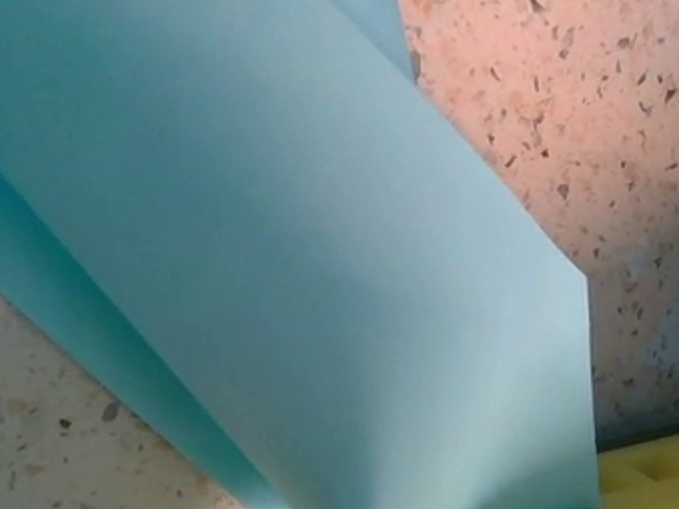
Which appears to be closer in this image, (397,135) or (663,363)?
(397,135)

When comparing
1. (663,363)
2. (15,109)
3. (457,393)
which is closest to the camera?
(15,109)

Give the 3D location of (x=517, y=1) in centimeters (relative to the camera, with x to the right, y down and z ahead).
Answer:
(2.7, -3.8, 12.0)

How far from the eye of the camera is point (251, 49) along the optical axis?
8.6 centimetres

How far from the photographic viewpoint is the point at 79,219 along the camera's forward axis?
0.082 metres

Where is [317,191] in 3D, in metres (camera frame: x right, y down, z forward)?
(-0.002, -0.007, 0.089)

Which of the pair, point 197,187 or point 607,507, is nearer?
point 197,187

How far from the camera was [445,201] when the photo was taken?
9.5 centimetres

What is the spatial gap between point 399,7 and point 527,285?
0.135ft

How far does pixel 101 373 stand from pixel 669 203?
0.365 ft

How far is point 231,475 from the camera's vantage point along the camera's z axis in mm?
100

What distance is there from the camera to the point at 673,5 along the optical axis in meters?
0.141

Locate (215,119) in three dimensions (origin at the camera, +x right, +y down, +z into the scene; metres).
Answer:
(-0.013, -0.014, 0.084)

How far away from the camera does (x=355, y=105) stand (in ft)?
0.300

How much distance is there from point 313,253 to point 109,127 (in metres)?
0.026

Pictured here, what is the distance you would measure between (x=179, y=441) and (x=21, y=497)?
0.019m

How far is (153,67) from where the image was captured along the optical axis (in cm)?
8.1

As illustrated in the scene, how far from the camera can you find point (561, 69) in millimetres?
127

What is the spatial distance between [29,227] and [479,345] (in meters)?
0.056

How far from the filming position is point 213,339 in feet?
0.292

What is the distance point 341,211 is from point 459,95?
0.116 feet

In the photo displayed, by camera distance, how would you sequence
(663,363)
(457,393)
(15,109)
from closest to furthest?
(15,109)
(457,393)
(663,363)
